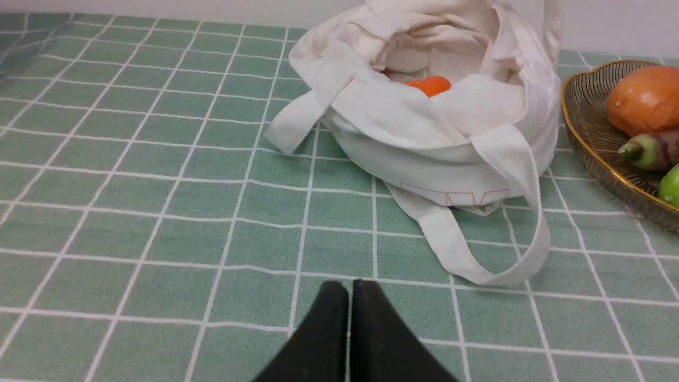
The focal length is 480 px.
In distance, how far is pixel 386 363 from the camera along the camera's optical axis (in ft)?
0.261

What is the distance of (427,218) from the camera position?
0.358m

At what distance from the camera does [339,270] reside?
31.8cm

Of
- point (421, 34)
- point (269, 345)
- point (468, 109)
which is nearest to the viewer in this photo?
point (269, 345)

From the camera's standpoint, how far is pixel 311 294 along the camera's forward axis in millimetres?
302

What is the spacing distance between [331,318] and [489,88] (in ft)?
0.966

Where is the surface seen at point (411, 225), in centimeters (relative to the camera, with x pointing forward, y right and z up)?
(36.0, 5.3, -2.1)

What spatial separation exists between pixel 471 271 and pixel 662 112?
0.825 feet

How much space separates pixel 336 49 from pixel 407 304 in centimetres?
18.7

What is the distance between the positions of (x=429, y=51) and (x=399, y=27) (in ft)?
0.157

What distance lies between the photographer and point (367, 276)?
317 mm

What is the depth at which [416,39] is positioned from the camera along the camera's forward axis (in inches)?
16.53

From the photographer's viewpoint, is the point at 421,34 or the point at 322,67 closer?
the point at 322,67

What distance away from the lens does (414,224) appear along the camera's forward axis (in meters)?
0.362

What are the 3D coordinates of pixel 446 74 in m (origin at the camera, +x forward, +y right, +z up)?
(0.430, 0.094, 0.110)

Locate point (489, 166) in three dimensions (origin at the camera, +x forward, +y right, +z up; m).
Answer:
(0.327, 0.101, 0.021)

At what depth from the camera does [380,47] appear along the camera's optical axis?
1.275 ft

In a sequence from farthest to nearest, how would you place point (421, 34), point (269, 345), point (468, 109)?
point (421, 34), point (468, 109), point (269, 345)

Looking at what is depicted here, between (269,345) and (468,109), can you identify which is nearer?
(269,345)

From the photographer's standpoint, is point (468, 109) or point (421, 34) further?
point (421, 34)

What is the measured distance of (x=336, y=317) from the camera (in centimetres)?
9.6

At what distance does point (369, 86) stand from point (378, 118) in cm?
2.4

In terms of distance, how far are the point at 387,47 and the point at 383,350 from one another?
1.157 ft
